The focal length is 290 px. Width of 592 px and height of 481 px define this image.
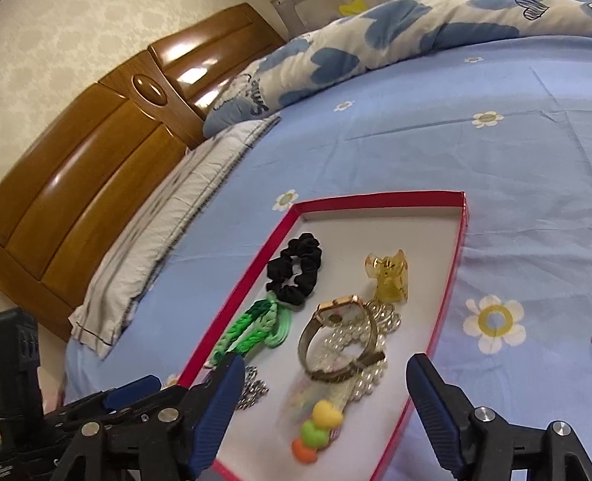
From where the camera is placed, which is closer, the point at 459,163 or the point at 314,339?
the point at 314,339

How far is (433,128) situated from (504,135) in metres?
0.107

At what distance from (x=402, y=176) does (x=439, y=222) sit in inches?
3.83

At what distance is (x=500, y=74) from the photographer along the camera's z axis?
0.375 m

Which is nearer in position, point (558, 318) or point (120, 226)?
point (558, 318)

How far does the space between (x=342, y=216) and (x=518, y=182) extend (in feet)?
0.651

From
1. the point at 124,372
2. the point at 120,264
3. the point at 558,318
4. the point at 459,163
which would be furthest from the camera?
the point at 120,264

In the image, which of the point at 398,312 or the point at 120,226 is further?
the point at 120,226

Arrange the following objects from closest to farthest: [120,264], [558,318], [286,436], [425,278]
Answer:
1. [558,318]
2. [286,436]
3. [425,278]
4. [120,264]

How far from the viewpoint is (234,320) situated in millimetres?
295

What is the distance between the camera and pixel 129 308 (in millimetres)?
492

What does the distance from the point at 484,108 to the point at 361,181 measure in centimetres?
22.4

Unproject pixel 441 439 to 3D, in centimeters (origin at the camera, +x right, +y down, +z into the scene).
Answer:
(4.3, 5.9, 6.4)

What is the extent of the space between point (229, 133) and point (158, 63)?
0.629 metres

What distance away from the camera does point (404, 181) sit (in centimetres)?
31.6

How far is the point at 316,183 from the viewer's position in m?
0.422

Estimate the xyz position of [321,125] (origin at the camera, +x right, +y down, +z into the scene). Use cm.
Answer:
(4.9, -24.3, 58.0)

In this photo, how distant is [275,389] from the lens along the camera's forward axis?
8.56 inches

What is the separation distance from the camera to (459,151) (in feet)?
0.975

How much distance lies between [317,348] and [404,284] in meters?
0.086

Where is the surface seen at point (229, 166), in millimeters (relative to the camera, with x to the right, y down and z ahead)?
(-167, -187, 703)

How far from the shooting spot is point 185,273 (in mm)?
469

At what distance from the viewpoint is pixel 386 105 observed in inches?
19.35
